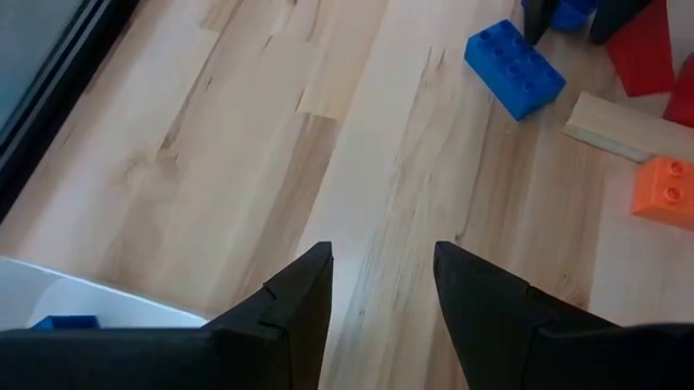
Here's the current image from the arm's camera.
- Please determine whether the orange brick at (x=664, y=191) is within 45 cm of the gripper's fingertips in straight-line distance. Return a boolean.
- True
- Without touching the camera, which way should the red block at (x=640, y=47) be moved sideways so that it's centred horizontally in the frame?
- Left.
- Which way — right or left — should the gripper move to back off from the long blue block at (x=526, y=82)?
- Left.
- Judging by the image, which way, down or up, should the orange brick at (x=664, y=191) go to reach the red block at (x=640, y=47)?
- Up.
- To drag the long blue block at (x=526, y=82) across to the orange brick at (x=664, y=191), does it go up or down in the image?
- Down.
